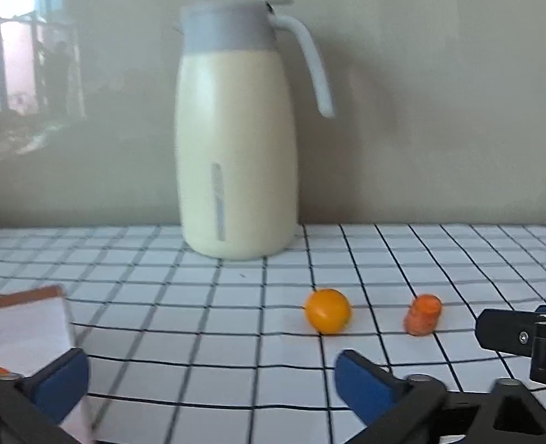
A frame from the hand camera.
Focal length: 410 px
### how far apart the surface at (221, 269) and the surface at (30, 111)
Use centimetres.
38.7 cm

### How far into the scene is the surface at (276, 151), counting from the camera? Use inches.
16.4 in

